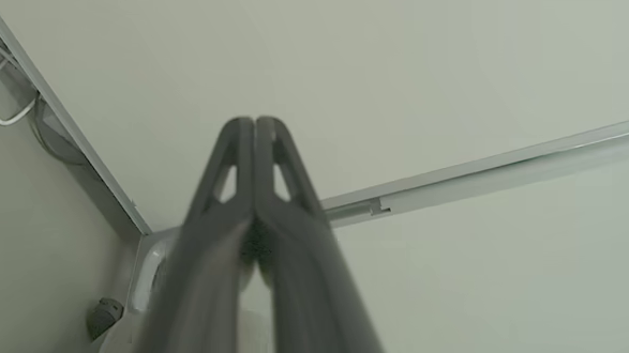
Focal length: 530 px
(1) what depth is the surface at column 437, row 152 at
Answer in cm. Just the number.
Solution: 88.2
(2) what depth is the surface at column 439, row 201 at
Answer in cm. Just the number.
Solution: 93.9
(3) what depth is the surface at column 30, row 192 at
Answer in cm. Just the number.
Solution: 79.6
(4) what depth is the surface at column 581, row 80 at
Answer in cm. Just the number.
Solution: 80.1
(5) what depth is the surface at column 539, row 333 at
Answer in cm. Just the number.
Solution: 115.1
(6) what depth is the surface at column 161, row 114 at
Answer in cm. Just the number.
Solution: 81.0
